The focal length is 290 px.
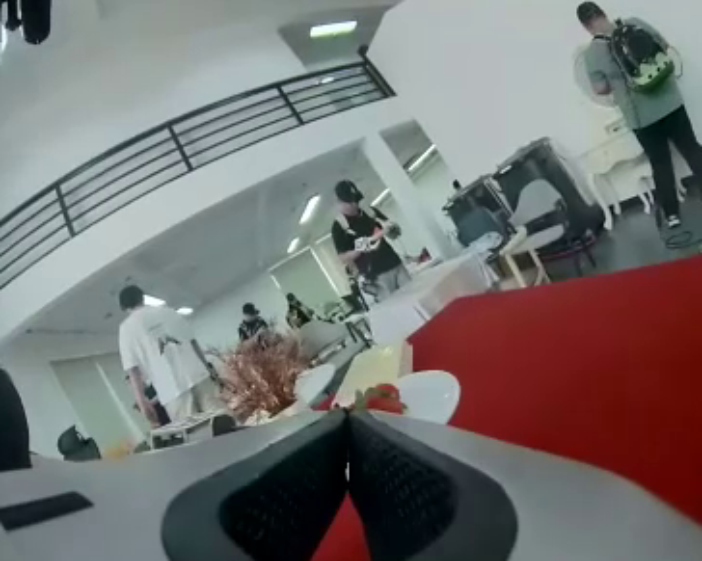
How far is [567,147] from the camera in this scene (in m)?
2.218

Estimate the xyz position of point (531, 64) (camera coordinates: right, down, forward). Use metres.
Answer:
(1.684, -2.000, 2.066)

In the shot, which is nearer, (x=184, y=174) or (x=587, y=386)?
(x=587, y=386)

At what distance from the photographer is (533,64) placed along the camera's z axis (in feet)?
6.718

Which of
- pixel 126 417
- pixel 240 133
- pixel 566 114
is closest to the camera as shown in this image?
pixel 566 114

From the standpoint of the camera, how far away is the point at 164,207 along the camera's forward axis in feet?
8.330

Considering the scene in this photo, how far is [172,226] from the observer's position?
2.569 meters

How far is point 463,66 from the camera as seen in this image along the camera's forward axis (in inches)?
104.21

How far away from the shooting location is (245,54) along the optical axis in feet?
10.550

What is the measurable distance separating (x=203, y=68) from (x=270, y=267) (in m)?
4.056

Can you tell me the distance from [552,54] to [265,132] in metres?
3.140

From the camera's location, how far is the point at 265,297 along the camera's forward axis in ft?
20.302

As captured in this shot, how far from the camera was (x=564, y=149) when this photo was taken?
2260mm

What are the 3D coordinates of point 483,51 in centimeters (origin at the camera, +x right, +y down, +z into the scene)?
(136.2, -235.1, 236.2)

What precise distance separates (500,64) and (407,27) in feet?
4.458

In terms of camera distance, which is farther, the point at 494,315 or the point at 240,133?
the point at 240,133

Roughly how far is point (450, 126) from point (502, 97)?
84.5cm

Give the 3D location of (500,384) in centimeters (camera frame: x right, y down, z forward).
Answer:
(21.2, 15.0, 37.8)

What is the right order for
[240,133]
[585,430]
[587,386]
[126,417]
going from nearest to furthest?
[585,430] → [587,386] → [240,133] → [126,417]

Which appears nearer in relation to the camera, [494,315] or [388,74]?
[494,315]

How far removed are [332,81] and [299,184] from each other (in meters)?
1.537

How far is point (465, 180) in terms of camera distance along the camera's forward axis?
11.746ft

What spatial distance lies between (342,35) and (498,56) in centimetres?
408.8
